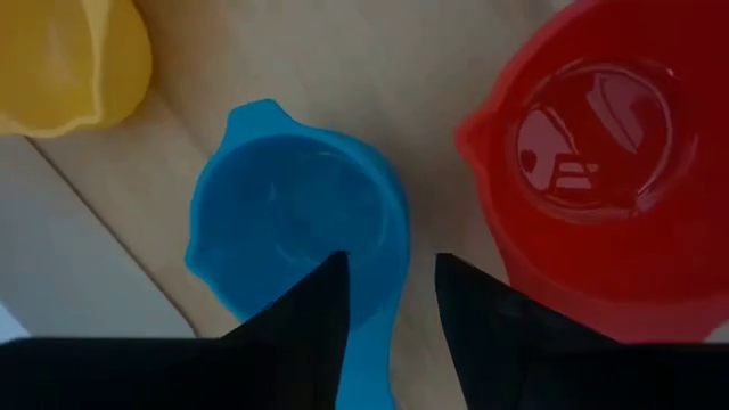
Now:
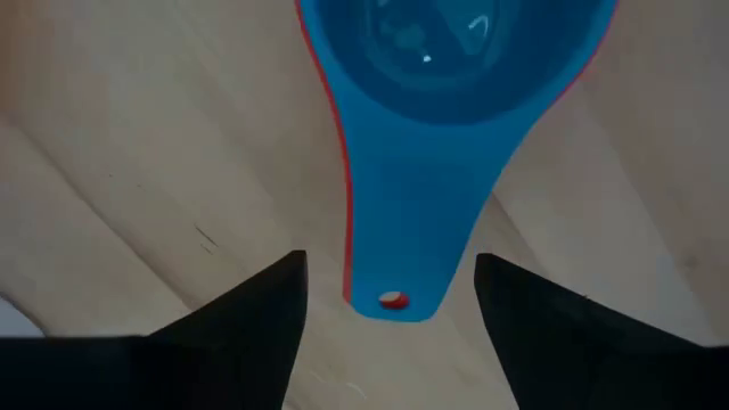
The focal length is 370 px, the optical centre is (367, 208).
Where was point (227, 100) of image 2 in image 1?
[396, 124]
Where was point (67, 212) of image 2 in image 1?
hidden
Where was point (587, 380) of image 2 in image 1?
on the gripper
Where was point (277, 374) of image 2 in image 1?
on the gripper
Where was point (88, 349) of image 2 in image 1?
on the gripper
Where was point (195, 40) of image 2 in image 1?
[372, 64]
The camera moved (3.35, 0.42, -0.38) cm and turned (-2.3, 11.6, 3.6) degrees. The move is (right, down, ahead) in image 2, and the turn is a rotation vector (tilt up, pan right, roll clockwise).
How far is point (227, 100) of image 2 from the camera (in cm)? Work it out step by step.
Match in image 1: (396, 124)
Lens distortion: small
Corrected for the turn = (396, 124) rotated by (2.3, -11.6, -3.6) degrees = (315, 108)
Parallax in x = 315 - 227 = 88 px
Pixels from centre = 315 - 367 = -52 px
Depth = (focal length · move right - pixels from centre · move ahead) / parallax = (370 · 3.35 - (-52) · (-0.38)) / 88 = (1239.5 - 19.76) / 88 = 1219.74 / 88 = 13.9 cm
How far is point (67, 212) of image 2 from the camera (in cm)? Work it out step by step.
Match in image 1: hidden, so can't triangulate
Depth ≈ 14.9 cm
